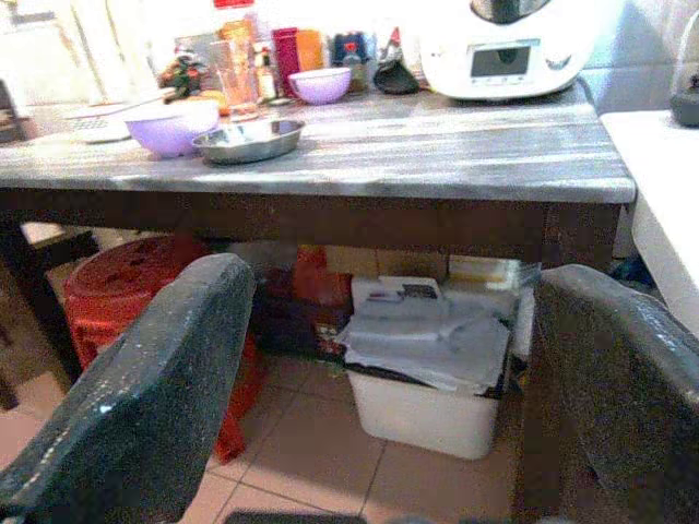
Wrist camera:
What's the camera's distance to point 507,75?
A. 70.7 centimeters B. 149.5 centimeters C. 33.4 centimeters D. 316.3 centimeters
A
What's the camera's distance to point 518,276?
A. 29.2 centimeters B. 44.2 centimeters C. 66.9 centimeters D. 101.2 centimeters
D
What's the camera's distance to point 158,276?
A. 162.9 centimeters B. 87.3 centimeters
B
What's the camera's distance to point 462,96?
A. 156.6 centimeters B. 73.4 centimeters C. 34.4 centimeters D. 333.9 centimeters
B
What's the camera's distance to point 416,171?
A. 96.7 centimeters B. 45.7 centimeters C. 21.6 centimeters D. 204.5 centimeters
B
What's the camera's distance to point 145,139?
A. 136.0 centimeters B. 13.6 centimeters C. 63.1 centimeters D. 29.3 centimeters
C
